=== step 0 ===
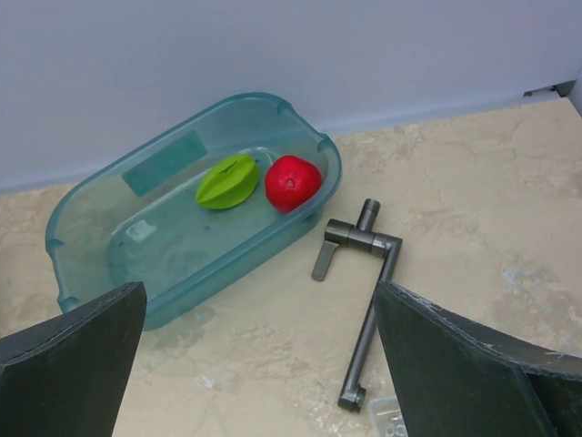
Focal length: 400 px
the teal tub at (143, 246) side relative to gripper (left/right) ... Left
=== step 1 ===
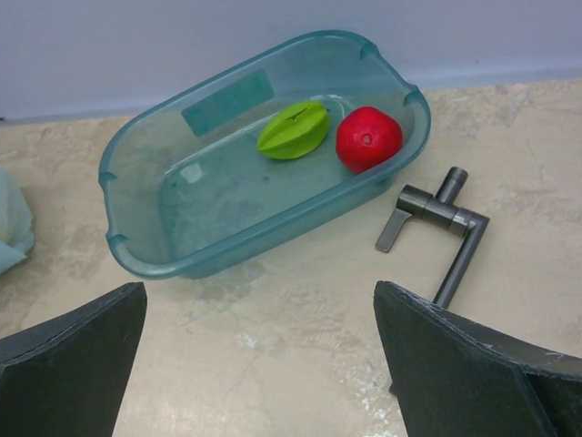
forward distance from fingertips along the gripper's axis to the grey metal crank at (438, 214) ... 19.7cm
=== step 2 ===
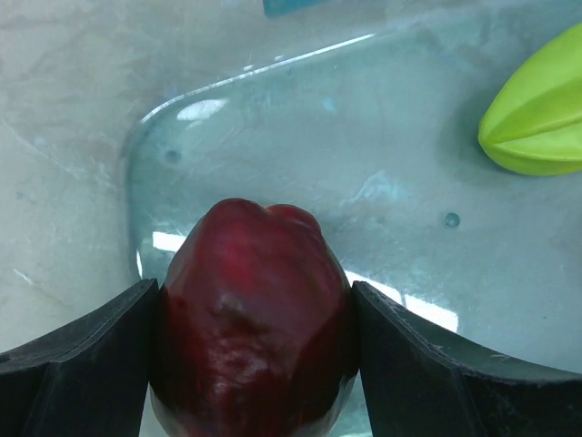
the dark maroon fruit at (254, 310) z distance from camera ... 10.8cm
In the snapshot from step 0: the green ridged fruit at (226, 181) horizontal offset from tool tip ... Left 4.6cm
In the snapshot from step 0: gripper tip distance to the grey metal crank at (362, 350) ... 27.6cm
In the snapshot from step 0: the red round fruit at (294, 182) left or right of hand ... Right
